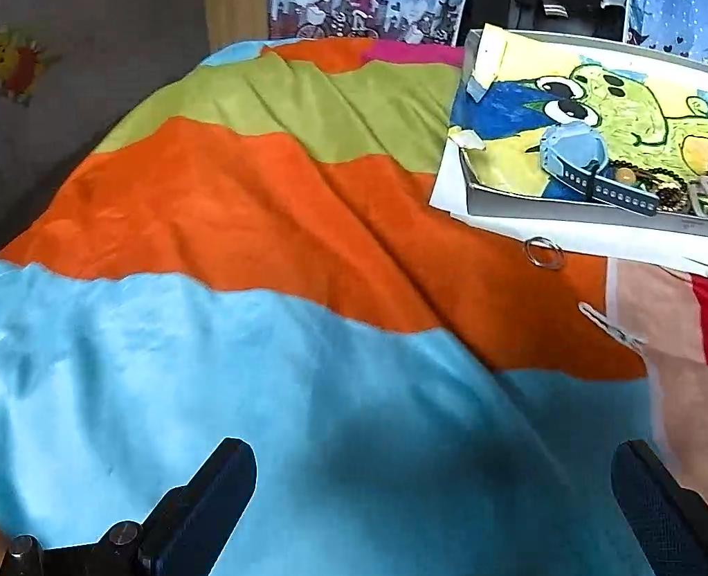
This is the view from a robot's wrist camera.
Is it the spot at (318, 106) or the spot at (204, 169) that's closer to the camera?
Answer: The spot at (204, 169) is closest.
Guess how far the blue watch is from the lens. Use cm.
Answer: 28.6cm or so.
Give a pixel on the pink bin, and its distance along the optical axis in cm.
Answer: I can't tell, because I don't see any pink bin.
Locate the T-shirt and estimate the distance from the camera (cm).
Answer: I'd need a view that shows the T-shirt, and this one doesn't.
